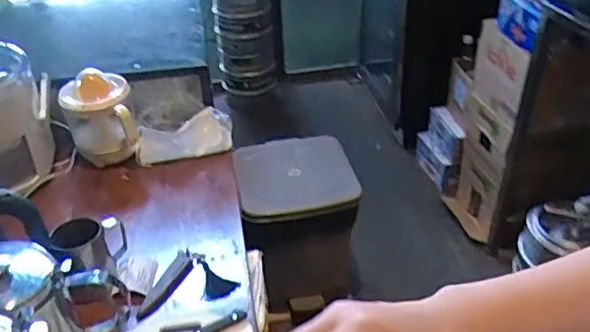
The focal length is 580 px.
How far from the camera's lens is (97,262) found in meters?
0.951

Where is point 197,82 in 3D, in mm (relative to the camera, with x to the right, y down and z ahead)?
(-227, -194, 1354)

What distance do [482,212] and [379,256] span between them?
18.34 inches

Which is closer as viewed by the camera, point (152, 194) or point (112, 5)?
point (152, 194)

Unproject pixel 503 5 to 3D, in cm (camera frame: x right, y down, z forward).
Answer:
(63.6, -48.9, 177.3)

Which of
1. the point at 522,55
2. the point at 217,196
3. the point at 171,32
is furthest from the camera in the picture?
the point at 522,55

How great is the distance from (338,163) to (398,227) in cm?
51.8

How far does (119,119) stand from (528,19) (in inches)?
46.36

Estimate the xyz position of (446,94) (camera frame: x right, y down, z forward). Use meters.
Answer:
(0.610, -0.288, 2.342)

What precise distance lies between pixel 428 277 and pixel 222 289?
124.2 centimetres

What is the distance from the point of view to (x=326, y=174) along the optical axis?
163.8 centimetres

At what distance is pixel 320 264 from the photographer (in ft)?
5.749

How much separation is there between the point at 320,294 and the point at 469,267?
1.886ft

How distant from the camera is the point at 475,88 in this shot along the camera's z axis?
6.707ft

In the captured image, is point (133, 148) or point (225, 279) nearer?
point (225, 279)

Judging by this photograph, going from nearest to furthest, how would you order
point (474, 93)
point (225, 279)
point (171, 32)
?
point (225, 279) → point (171, 32) → point (474, 93)

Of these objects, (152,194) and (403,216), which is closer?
(152,194)

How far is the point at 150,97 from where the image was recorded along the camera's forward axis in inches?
51.89

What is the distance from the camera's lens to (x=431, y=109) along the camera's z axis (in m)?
2.401

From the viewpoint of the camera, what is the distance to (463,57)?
228.0 centimetres

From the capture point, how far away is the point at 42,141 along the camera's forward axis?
1.201 metres

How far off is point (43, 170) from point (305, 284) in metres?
0.864

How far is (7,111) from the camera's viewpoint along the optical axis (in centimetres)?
111.9
